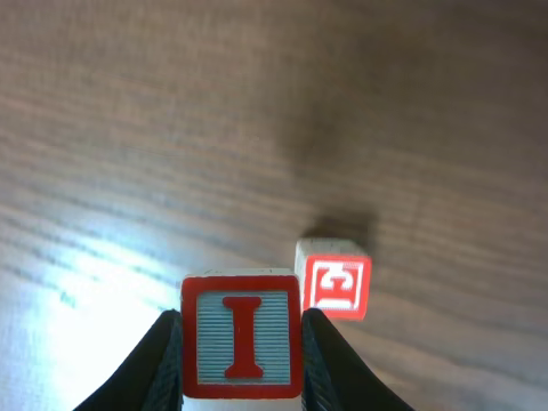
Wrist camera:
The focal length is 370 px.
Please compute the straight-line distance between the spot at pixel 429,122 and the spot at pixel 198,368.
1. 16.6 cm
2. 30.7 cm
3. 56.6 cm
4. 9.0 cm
1
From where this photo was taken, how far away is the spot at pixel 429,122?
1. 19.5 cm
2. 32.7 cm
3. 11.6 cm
1
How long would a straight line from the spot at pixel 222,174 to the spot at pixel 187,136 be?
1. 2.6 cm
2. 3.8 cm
1
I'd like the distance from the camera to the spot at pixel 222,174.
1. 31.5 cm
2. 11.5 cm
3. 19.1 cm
3
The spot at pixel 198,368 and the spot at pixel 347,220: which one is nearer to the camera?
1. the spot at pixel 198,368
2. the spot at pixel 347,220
1
